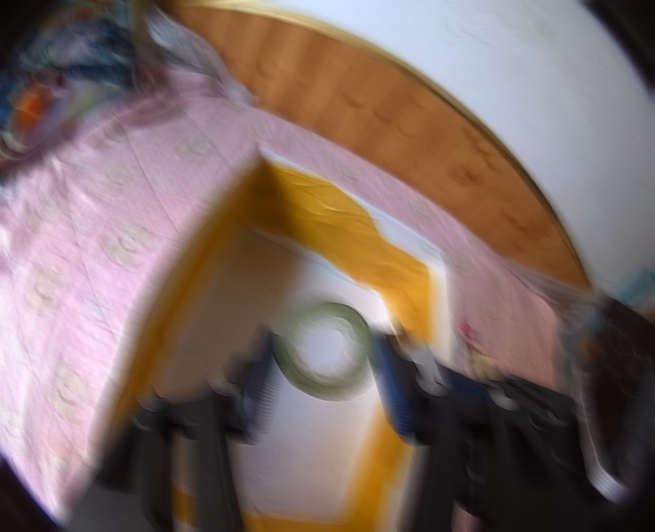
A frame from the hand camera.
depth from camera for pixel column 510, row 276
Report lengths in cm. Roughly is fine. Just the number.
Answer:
59
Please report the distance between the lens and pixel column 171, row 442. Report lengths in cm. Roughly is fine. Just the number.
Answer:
6
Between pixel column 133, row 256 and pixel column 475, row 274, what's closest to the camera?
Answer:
pixel column 133, row 256
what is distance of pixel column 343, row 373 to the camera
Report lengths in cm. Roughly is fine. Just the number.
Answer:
11
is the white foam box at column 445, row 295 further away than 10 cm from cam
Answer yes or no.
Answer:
yes
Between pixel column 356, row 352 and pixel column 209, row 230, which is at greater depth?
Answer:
pixel column 209, row 230
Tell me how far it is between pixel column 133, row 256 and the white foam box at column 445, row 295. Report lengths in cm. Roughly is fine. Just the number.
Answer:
34
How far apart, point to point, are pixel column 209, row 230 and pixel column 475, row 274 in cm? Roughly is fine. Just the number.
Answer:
54
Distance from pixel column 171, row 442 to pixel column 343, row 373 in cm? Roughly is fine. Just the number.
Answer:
8
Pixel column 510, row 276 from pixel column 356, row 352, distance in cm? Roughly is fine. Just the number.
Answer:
70
